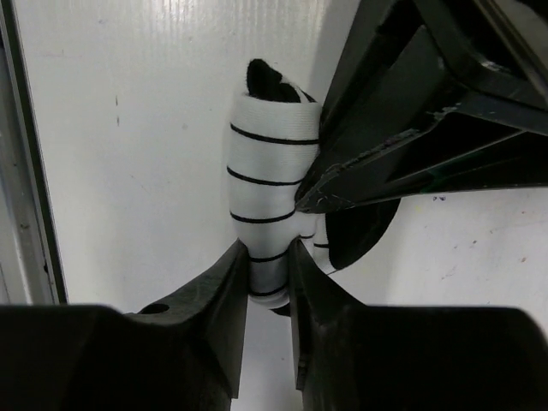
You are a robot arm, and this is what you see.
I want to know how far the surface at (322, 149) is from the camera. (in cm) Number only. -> 12.0
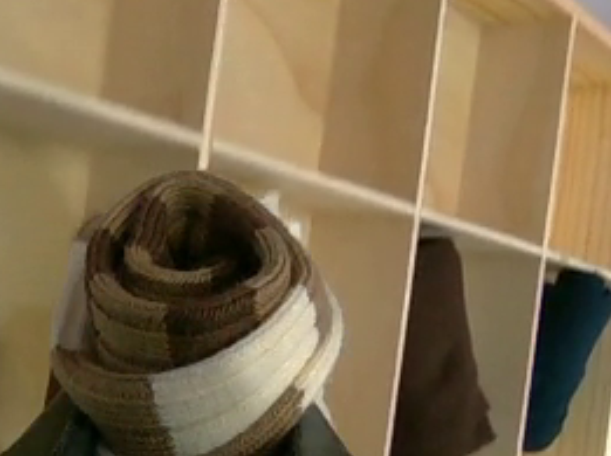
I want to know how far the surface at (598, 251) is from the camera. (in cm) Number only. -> 50.6
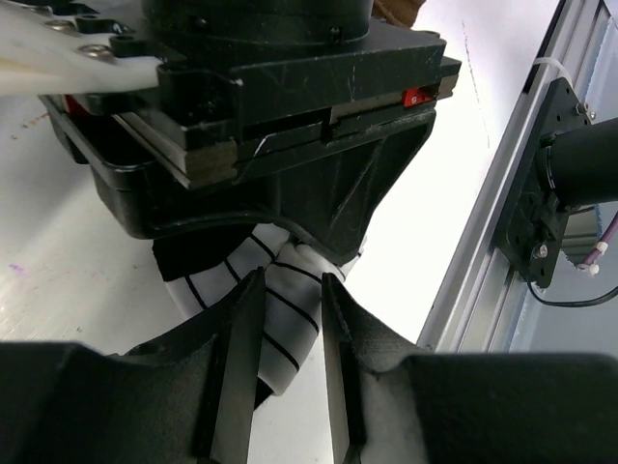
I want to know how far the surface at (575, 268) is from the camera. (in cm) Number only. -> 34.2
